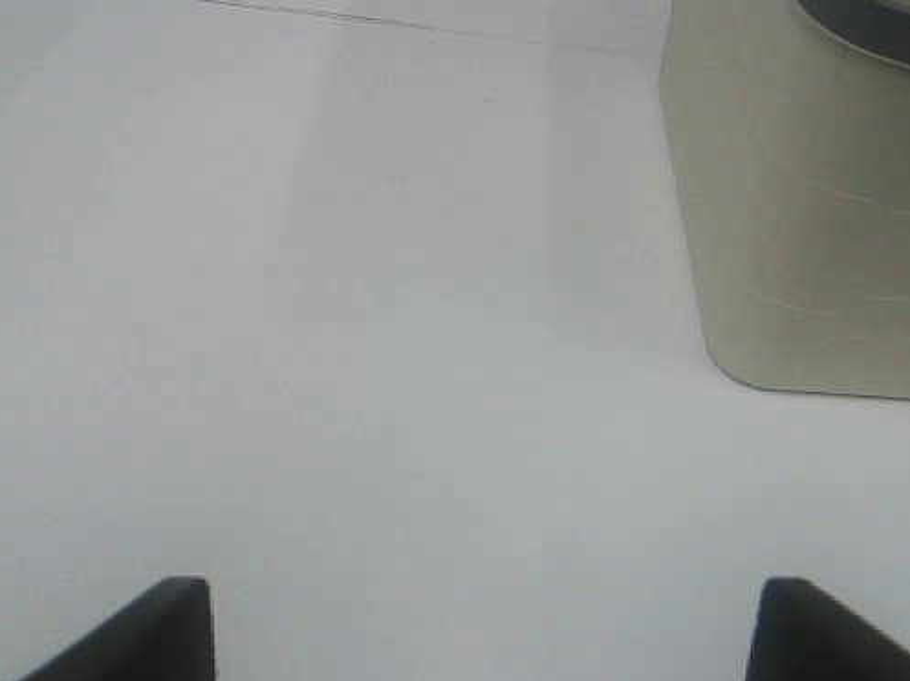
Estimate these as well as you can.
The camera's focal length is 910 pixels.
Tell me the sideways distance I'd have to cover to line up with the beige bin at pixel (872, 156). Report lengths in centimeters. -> Right 14.4 centimetres
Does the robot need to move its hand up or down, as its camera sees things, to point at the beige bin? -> Up
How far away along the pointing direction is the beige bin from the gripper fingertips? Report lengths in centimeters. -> 23.7 centimetres
